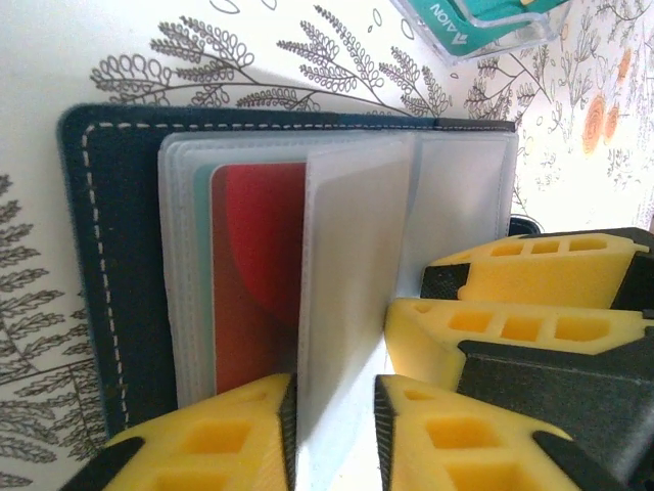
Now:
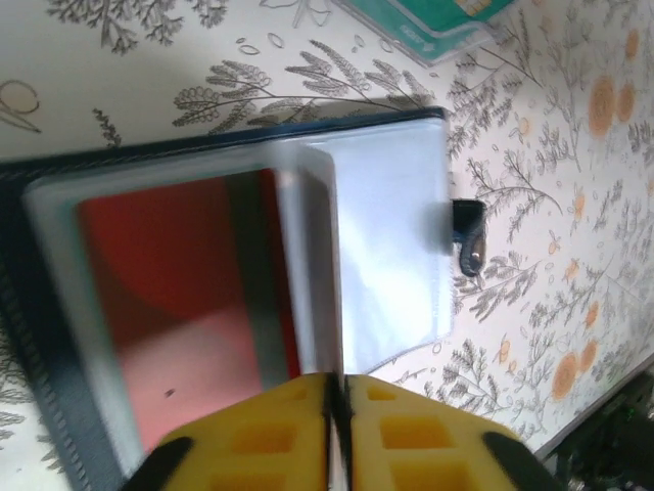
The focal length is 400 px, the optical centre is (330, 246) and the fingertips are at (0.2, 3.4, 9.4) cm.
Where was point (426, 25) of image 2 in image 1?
[467, 8]
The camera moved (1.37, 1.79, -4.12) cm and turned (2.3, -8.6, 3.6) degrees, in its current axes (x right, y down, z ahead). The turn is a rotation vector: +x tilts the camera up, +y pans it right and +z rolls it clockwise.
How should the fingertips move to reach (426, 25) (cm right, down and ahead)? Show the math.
In image 1: (467, 8)
Lens distortion: small
Without the rotation = (467, 8) rotated by (-2.3, 8.6, -3.6) degrees = (518, 5)
Disparity in x = 518 − 426 = 92 px
Pixels from centre = 518 − 330 = 188 px
Depth = (focal length × move right − pixels from centre × move ahead) ÷ disparity = (400 × 1.37 − 188 × (-4.12)) ÷ 92 = (548 − (-774.56)) ÷ 92 = 1322.56 ÷ 92 = 14.4 cm
Right of the camera = (x − centre x) × depth ÷ focal length = (426 − 330) × 14.4 ÷ 400 = 3.5 cm
Down from the camera = (y − centre y) × depth ÷ focal length = (25 − 246) × 14.4 ÷ 400 = -8.0 cm
From the fingertips = (right, down, depth) − fingertips = (3.5, -8.0, 14.4) − (0.2, 3.4, 9.4) = (3.3, -11.4, 5.0) cm
If I closed now, would that point be between the fingertips? no
